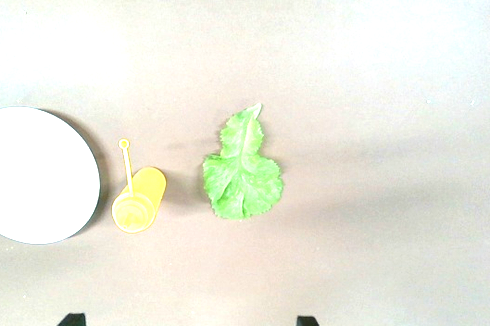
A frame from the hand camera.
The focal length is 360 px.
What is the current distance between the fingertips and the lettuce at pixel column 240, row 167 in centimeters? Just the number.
36.4

